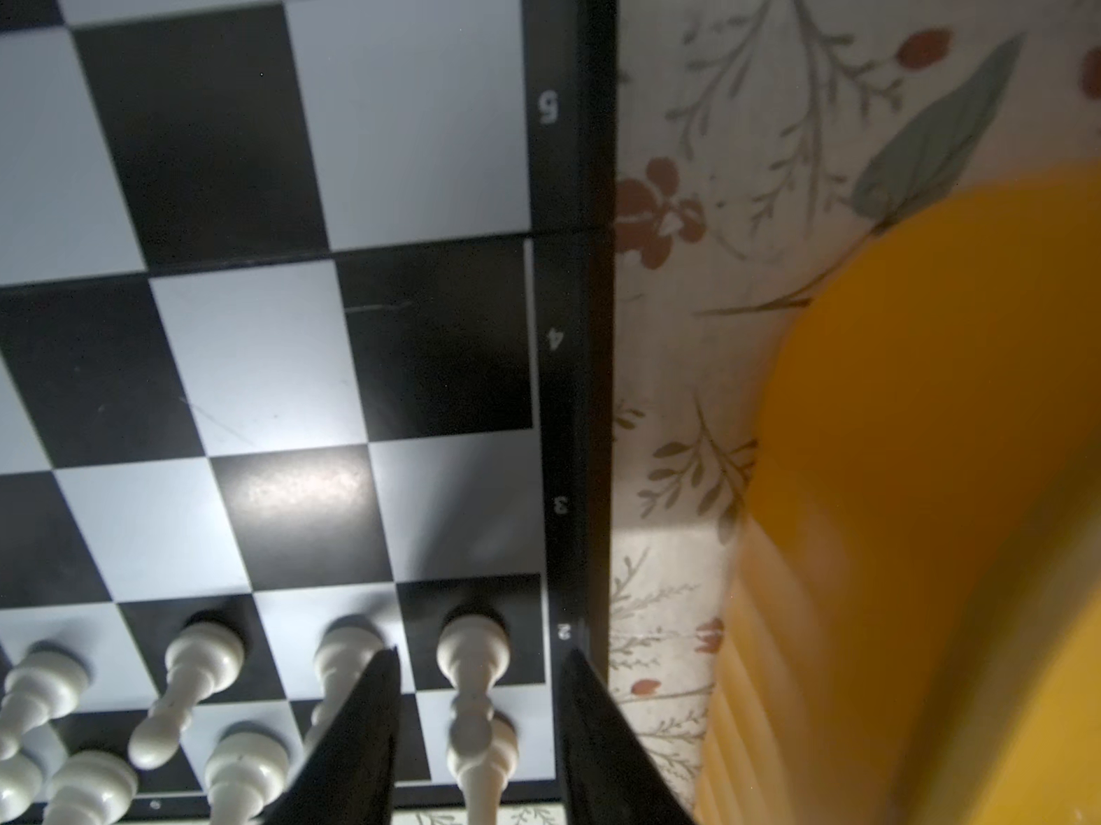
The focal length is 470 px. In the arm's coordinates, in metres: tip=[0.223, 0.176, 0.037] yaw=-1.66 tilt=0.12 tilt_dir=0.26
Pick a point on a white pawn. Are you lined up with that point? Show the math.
White pawn: pixel (472, 638)
Going straight down, the gripper lands at: (478, 665)
Offset right in the image ≈ -0.001 m
Offset up in the image ≈ 0.000 m
Image right, in the arm's axes = (cos(yaw), sin(yaw)) = (cos(-1.66), sin(-1.66)) = (-0.089, -0.996)
Image up, in the arm's axes = (-sin(yaw), cos(yaw)) = (0.996, -0.089)
Move = offset right × image right + offset up × image up = -0.001 × (-0.089, -0.996) + 0.000 × (0.996, -0.089) = (0.000, 0.001) m
Target = tip + move = (0.223, 0.176) + (0.000, 0.001) = (0.223, 0.177) m
Distance to move = √(0.000² + 0.001²) = 0.001 m
Lined up (within 0.02 m)? 0.001 < 0.02, so yes
